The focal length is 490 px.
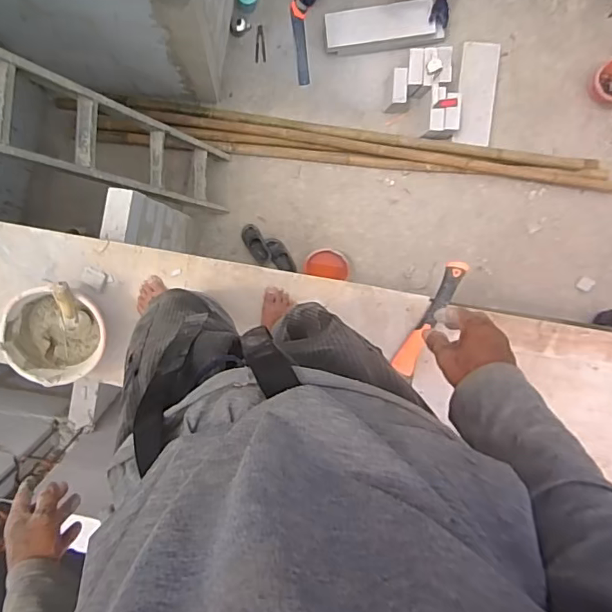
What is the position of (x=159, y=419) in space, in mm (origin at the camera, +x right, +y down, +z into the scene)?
(-131, 97, 416)

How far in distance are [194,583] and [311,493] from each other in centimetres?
8.5

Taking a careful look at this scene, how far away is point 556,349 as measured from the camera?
4.443 ft

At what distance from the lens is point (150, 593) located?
0.236 m

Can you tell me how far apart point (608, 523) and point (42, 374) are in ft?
3.609

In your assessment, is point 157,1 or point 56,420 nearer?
point 56,420

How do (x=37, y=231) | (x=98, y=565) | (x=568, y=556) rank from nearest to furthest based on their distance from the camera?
(x=98, y=565) < (x=568, y=556) < (x=37, y=231)

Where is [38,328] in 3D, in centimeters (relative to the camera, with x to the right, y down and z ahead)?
(-69.3, 6.0, 114.8)

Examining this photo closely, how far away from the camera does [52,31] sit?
81.46 inches

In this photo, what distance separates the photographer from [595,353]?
1.359 metres

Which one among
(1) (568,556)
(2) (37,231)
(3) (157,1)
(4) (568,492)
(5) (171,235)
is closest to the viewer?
(1) (568,556)

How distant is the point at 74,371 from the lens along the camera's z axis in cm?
109.3

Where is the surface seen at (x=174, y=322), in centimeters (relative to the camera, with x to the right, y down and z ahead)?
(-19.9, 2.3, 69.5)

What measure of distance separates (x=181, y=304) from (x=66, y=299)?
1.428 feet

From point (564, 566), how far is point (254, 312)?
98.3 centimetres

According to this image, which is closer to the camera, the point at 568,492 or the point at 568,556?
the point at 568,556

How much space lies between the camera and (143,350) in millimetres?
615

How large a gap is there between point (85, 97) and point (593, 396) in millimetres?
1900

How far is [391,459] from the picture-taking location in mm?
341

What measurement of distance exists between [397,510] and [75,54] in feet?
9.283

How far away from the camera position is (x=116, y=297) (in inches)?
48.64

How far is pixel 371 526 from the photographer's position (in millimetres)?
282

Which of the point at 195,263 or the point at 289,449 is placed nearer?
the point at 289,449
